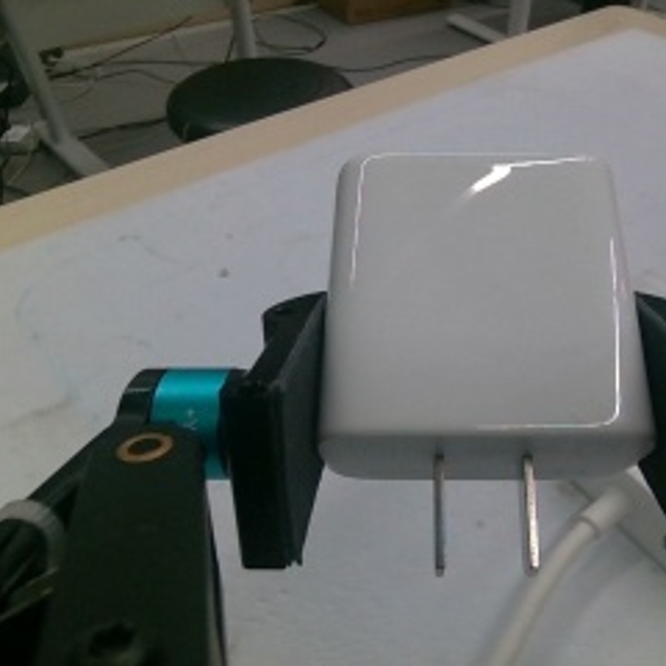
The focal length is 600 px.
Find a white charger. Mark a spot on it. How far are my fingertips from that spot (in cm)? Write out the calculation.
Where the fingertips would meet: at (473, 373), depth ≈ 11.4 cm
White charger: at (484, 376), depth ≈ 9.0 cm
Ahead = object depth - fingertip depth = 9.0 - 11.4 = -2.4 cm
Right of the fingertips ≈ 0.0 cm
Down from the fingertips ≈ -0.1 cm
Total distance = sqrt(ahead^2 + right^2 + down^2) = sqrt((-2.4)^2 + 0.0^2 + (-0.1)^2) = 2.4 cm
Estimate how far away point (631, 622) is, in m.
0.204
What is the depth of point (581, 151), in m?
0.438
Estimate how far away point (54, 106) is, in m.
1.578
